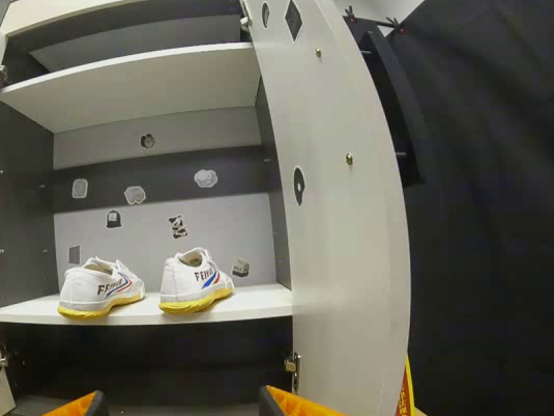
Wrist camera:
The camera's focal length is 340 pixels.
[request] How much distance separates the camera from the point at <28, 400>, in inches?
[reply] 13.9
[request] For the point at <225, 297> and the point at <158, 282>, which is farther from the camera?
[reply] point at <158, 282>
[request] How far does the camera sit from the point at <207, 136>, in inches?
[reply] 29.8
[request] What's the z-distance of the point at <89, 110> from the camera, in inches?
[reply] 24.4
